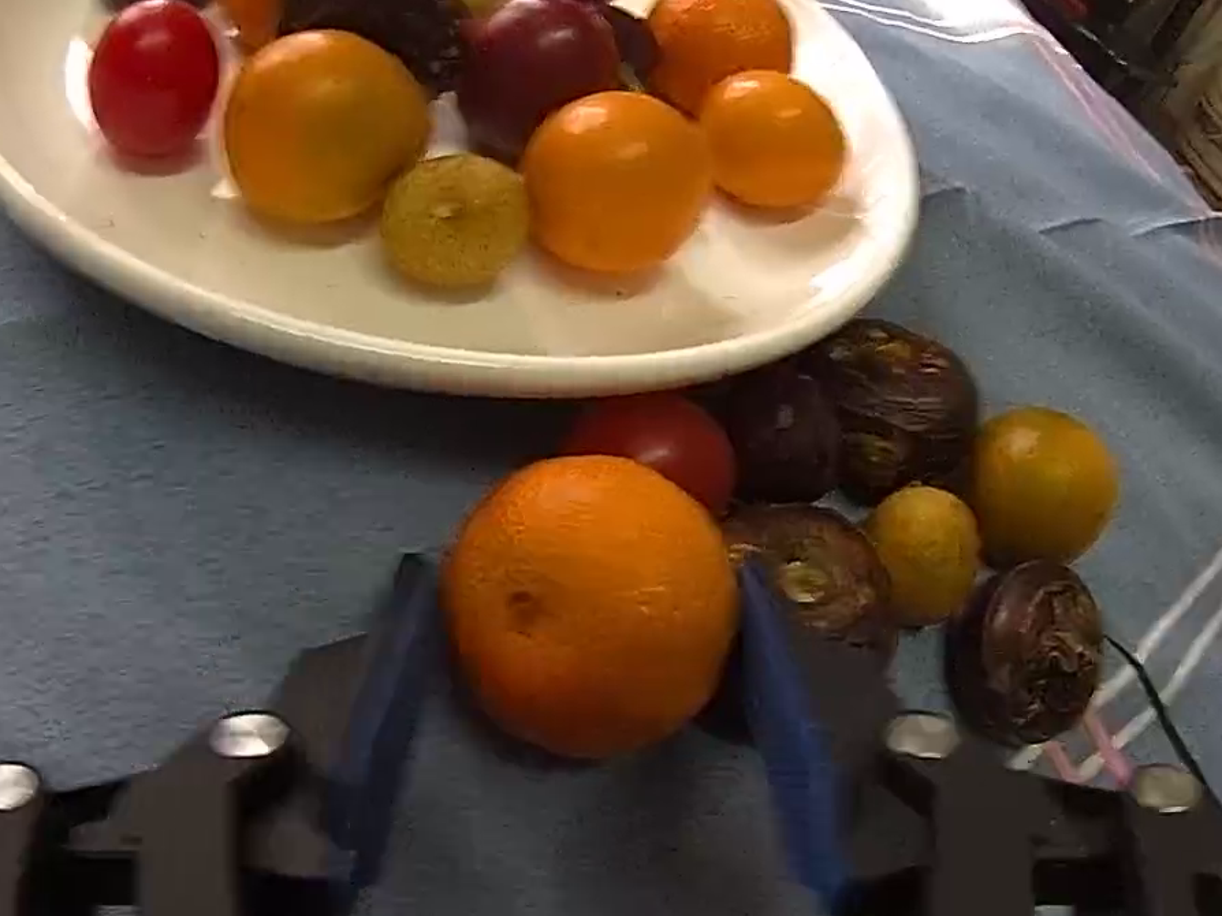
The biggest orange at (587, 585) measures 39 mm across.
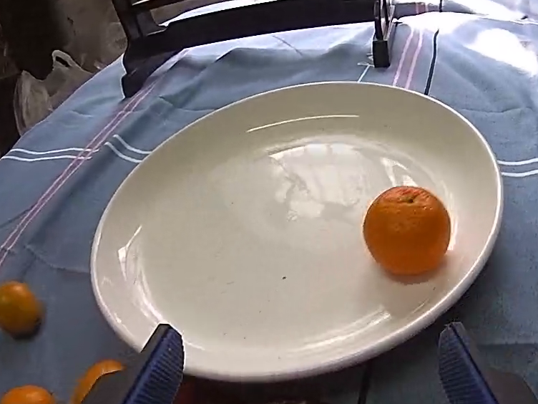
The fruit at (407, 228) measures 45 mm across.
